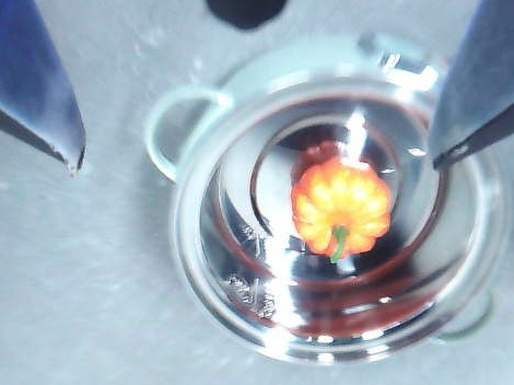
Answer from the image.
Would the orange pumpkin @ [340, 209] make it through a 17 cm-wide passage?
Yes
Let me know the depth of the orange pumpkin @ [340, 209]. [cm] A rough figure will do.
37 cm
